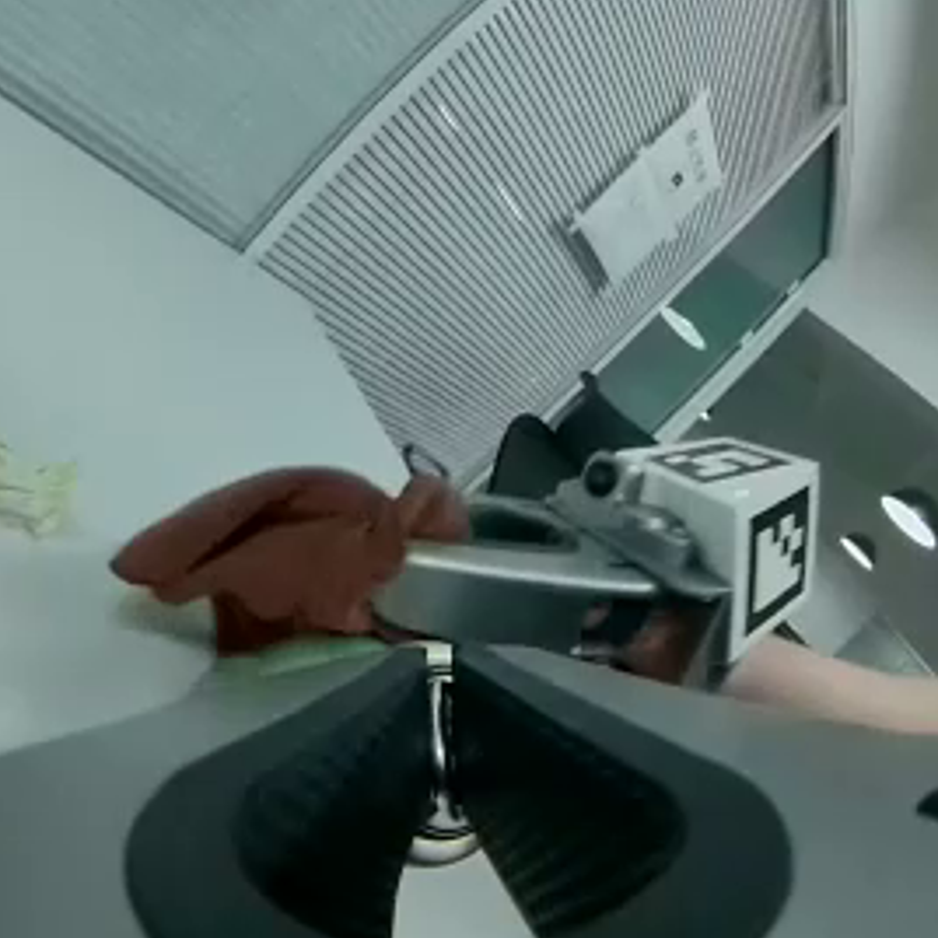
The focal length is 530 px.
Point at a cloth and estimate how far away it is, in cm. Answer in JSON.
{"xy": [257, 544], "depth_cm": 16.4}
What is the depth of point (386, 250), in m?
0.987
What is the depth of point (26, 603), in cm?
17.6
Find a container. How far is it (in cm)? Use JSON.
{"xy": [495, 596], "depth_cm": 16.9}
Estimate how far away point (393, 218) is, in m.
0.949
